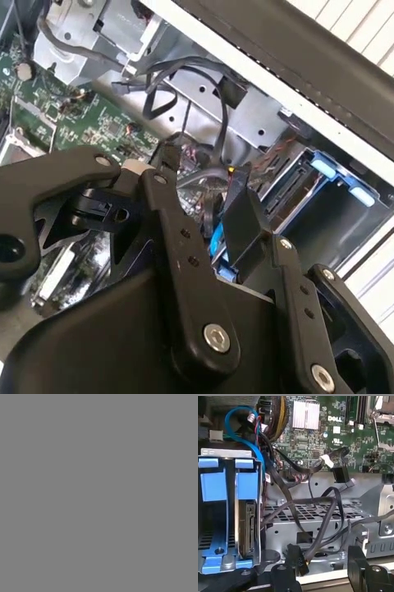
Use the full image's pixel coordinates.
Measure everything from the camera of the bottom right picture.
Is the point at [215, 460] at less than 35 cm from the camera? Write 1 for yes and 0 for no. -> 1
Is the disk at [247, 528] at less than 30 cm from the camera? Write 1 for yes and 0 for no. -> 1
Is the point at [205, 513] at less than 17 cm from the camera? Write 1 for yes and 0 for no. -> 0
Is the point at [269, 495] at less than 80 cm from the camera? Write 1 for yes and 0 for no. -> 1
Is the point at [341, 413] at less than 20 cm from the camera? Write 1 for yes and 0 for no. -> 0
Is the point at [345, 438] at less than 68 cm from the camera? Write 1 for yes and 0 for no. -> 1
